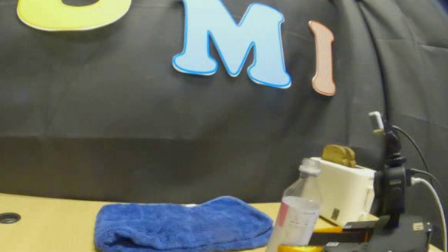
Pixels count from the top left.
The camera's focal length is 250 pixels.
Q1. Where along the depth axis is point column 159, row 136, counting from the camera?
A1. 60.2 cm

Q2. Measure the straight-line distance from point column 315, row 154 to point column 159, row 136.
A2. 55.9 cm

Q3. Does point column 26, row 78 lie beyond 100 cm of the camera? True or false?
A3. false

